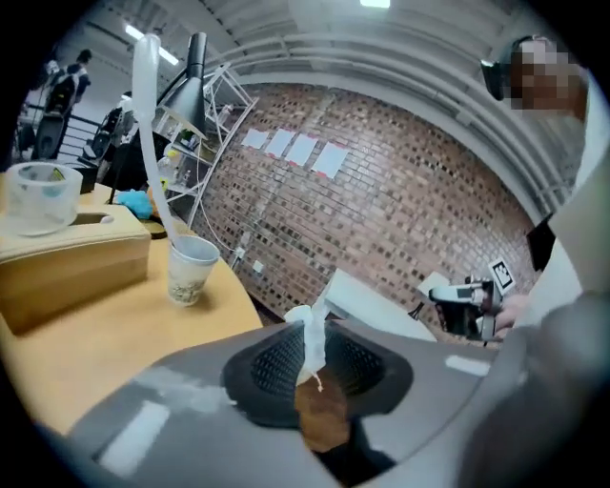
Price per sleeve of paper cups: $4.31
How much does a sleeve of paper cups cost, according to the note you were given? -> $4.31
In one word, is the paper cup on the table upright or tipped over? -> Upright
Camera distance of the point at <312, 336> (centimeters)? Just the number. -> 10.9
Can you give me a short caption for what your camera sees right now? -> Gripper's view beside a cluttered table
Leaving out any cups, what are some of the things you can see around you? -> Black lamp, tan box, brick wall, sheets of paper
